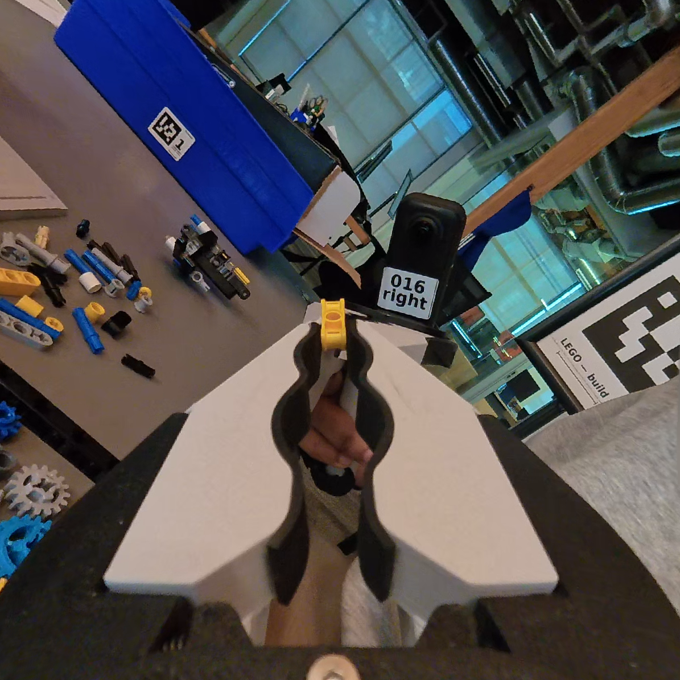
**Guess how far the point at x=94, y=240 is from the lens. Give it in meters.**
0.264

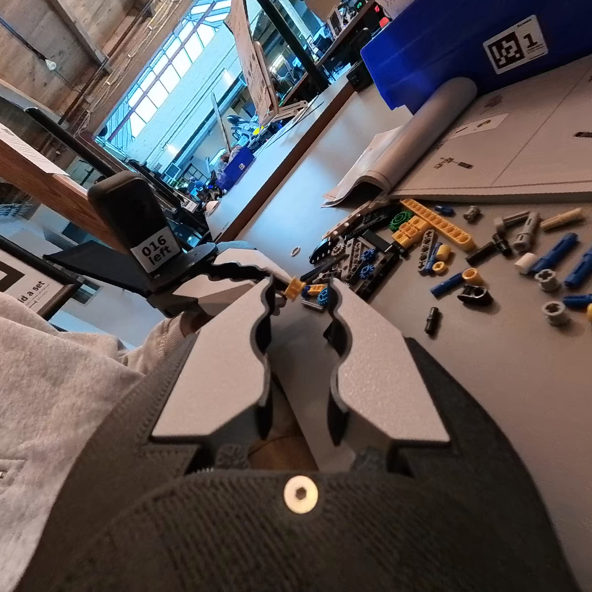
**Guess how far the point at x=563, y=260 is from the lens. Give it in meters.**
0.128

